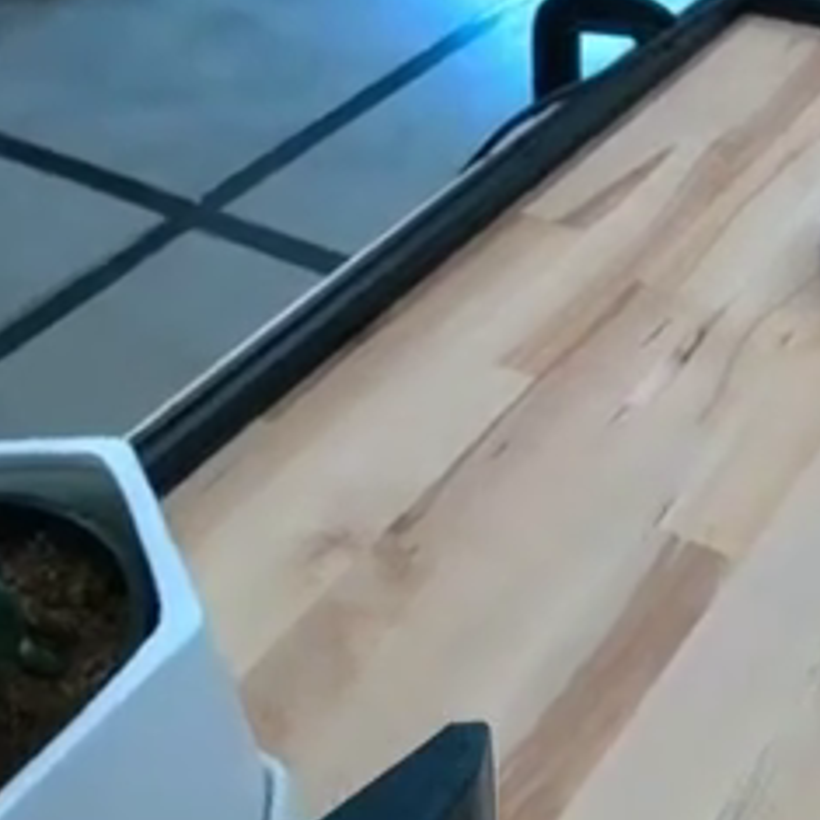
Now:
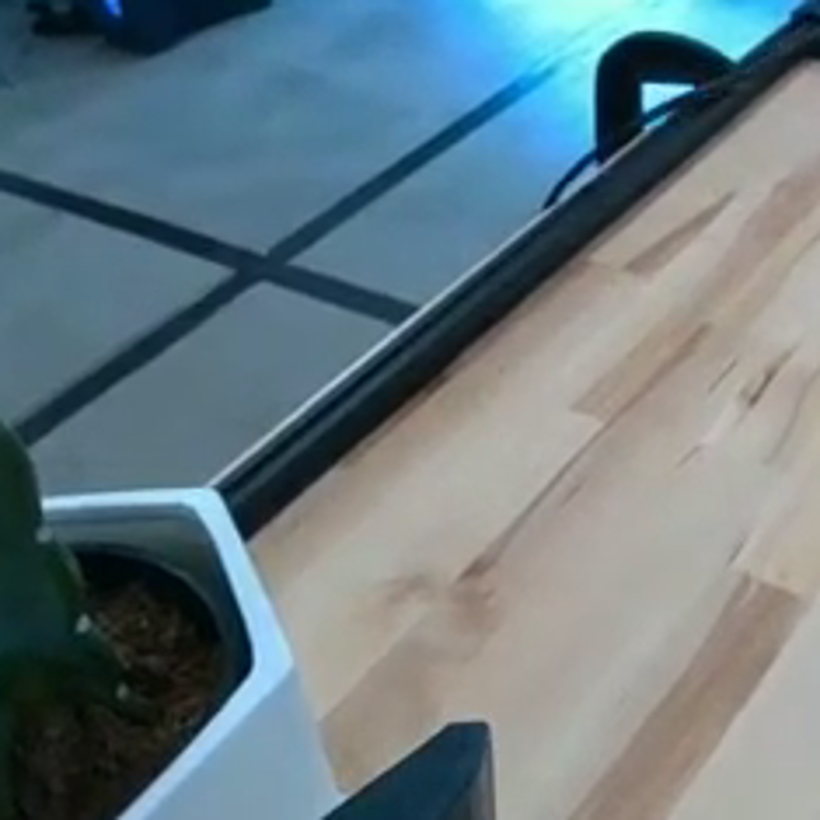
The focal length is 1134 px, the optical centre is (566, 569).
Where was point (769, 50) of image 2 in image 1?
[710, 4]
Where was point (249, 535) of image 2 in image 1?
[164, 488]
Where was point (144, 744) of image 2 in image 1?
[49, 699]
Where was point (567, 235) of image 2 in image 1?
[500, 187]
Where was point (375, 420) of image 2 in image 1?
[301, 372]
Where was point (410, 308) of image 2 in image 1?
[340, 259]
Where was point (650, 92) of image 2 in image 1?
[589, 43]
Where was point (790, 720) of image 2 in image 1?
[714, 679]
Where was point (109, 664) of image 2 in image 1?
[12, 618]
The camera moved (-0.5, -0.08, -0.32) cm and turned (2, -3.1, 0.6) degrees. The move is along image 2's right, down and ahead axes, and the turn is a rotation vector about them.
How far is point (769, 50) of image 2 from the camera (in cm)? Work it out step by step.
Match in image 1: (710, 4)
Lens distortion: small
Without the rotation = (710, 4) rotated by (-2, 3.1, -0.6) degrees = (764, 46)
Disparity in x = 764 − 769 = -5 px, too small to triangulate
Depth ≈ 78.8 cm
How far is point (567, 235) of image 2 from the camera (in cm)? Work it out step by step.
Match in image 1: (500, 187)
Lens distortion: small
Without the rotation = (500, 187) rotated by (-2, 3.1, -0.6) degrees = (558, 232)
Disparity in x = 558 − 567 = -9 px, too small to triangulate
Depth ≈ 64.8 cm
